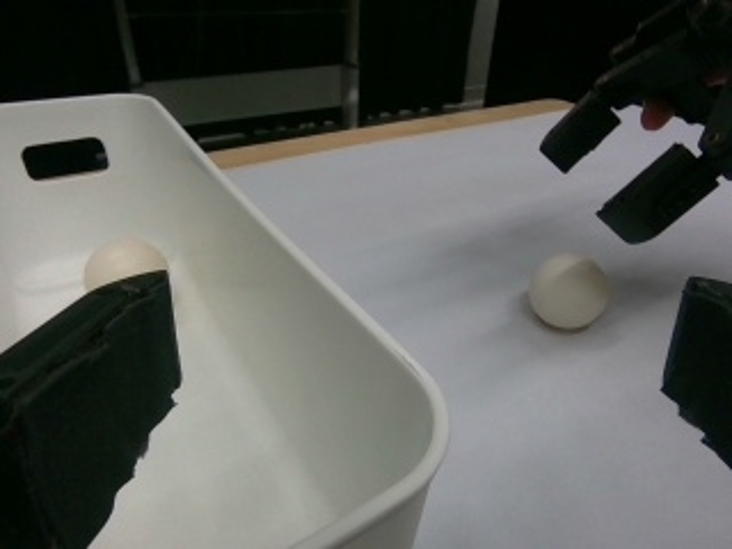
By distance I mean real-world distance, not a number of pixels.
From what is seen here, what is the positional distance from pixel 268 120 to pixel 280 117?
0.049 meters

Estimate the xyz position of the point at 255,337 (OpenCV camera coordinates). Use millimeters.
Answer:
(-44, 25, 200)

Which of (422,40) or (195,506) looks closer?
(195,506)

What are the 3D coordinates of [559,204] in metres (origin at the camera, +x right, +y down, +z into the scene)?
(0.157, -0.056, 0.398)

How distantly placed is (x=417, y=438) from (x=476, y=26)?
8.708ft

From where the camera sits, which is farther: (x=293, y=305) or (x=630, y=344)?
(x=630, y=344)

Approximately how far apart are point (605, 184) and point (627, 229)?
0.267 m

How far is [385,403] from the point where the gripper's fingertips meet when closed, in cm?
2.4

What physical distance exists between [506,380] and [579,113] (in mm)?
151

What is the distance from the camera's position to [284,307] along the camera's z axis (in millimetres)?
159

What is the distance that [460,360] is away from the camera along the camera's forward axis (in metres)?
0.246

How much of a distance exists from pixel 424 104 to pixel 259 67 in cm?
90.1

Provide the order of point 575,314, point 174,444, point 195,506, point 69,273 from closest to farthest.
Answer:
point 195,506, point 174,444, point 575,314, point 69,273

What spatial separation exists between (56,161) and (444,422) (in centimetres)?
163.4

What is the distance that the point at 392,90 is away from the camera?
7.744 feet

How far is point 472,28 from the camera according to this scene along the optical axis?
2389mm

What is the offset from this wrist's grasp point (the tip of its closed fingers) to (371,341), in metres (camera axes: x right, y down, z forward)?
(-0.010, 0.008, 0.002)

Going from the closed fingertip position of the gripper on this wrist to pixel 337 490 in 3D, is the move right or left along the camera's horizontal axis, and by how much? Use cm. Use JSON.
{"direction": "left", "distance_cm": 2.1}

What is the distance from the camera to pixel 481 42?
2.445 meters

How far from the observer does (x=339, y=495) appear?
162mm

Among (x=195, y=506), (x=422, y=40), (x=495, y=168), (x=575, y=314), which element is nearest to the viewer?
(x=195, y=506)

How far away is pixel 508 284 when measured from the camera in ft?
0.992

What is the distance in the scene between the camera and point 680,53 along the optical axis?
0.742 feet

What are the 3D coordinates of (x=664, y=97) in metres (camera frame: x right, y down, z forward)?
(0.150, -0.089, 0.245)

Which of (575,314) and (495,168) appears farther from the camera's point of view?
(495,168)

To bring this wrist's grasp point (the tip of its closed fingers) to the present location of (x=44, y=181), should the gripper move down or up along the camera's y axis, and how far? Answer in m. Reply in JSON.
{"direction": "up", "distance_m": 0.058}

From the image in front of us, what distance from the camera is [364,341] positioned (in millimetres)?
118
